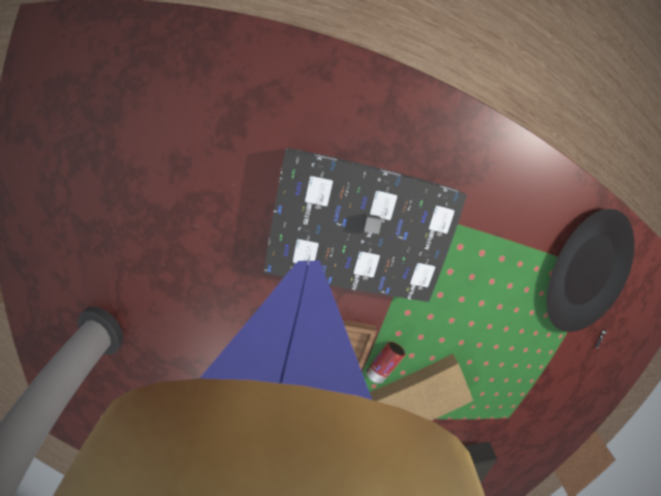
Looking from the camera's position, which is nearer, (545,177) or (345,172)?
(345,172)

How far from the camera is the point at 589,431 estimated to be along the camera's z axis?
0.67 metres

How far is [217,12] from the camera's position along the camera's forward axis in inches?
11.57

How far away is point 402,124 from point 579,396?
79.4cm

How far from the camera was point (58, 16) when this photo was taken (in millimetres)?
259

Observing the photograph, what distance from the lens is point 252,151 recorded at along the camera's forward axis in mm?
360

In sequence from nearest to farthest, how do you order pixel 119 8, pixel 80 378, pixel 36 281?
pixel 119 8 < pixel 80 378 < pixel 36 281

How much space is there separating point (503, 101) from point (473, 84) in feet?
0.56

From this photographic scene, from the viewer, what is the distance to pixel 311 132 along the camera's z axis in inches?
13.99

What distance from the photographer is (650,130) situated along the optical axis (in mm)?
1213

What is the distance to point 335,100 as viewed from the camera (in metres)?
0.34

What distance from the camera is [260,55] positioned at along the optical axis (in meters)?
0.32

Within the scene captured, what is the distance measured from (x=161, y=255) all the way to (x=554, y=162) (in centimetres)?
57.4

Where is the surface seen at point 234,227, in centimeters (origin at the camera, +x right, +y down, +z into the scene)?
(-12.1, -2.6, 39.4)

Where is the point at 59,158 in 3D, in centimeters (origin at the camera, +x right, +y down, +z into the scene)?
(-40.1, -13.2, 34.1)

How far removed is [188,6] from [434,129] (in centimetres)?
34.3

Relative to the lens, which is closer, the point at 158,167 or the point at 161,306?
the point at 158,167
